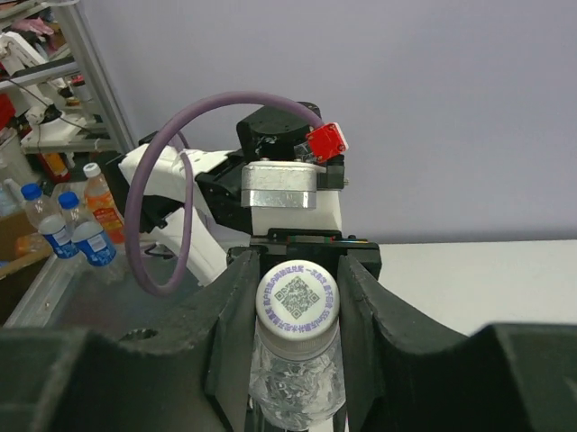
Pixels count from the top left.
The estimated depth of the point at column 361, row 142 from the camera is 72 centimetres.
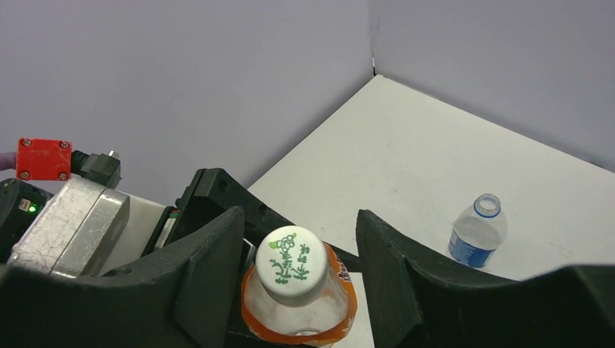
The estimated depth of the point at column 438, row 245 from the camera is 60 centimetres.
